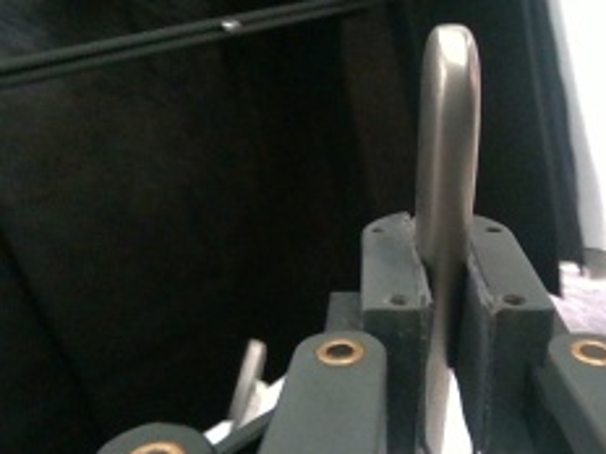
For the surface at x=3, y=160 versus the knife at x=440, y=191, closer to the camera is the knife at x=440, y=191.
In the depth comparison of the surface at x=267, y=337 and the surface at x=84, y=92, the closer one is the surface at x=84, y=92.
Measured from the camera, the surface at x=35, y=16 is 1.11 metres away.
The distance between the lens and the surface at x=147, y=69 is 1.23 metres.
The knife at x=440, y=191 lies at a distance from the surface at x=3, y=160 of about 1.18 metres.
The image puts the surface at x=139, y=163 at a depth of 1.25 metres.
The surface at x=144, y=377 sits 1.31 metres from the camera.
